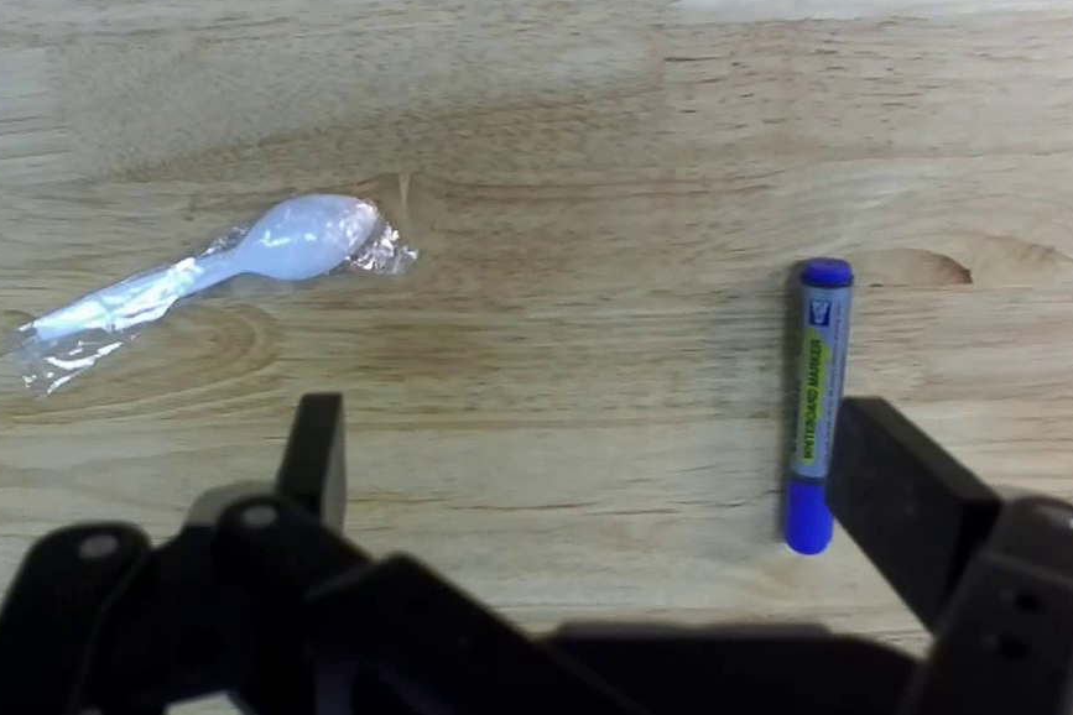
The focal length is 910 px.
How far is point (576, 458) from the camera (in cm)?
39.1
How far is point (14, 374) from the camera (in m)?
0.381
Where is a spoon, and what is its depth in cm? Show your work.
Location: (311, 233)
Edges: (28, 329), (378, 212)
Size in pixels = √((378 − 28)² + (329 − 212)²) = 369 px
Actual size ≈ 15.3 cm
Depth = focal length × actual size ÷ size in pixels = 910 × 15.3 ÷ 369 = 37.7 cm
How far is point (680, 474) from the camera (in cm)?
39.3
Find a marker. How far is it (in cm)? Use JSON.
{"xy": [828, 272], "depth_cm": 34.6}
